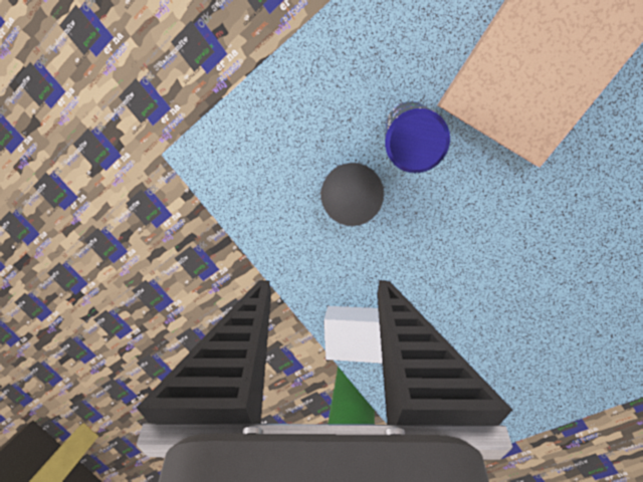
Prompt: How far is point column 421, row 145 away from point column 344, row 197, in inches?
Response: 4.5

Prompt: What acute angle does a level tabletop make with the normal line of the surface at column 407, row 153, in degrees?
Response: 90

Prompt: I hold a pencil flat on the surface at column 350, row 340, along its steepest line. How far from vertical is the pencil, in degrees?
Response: 90

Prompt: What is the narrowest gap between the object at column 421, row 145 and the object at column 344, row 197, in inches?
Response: 1.2

